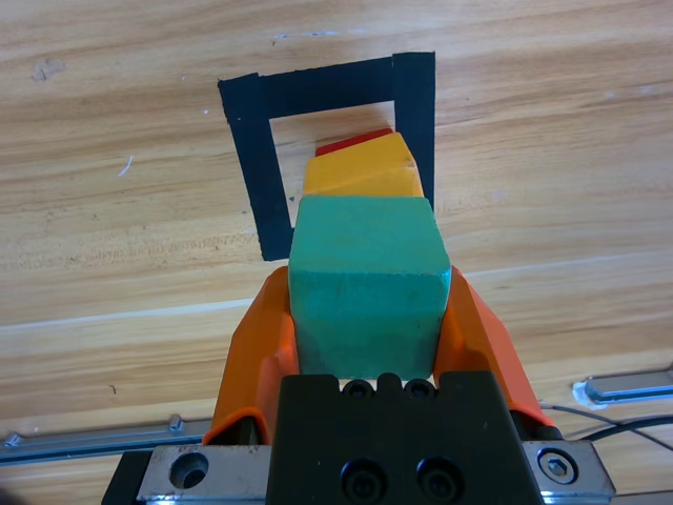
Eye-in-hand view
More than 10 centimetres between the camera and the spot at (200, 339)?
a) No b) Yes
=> b
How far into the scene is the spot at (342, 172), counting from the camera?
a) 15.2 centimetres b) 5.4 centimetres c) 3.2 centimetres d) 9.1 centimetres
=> a
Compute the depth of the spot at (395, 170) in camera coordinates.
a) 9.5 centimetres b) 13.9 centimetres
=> b
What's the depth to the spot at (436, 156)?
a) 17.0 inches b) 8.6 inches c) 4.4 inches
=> b
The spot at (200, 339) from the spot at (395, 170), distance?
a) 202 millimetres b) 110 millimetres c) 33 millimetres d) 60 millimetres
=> a
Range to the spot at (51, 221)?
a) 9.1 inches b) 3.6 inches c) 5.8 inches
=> a
